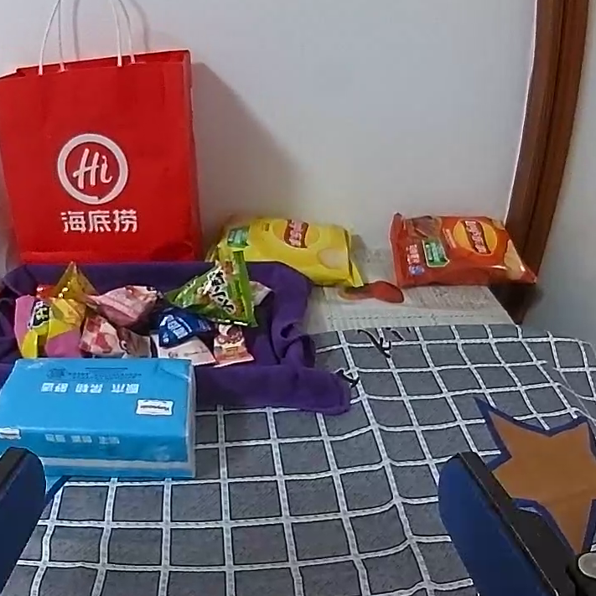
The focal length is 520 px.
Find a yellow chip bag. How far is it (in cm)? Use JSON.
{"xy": [308, 246], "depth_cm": 63.6}
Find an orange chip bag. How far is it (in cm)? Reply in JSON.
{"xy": [458, 251], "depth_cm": 63.5}
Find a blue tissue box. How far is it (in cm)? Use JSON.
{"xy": [95, 417], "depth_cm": 35.8}
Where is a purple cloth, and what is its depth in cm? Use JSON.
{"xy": [281, 379], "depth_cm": 43.7}
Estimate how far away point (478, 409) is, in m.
0.436
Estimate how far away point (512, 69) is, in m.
0.576
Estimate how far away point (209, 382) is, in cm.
43.9
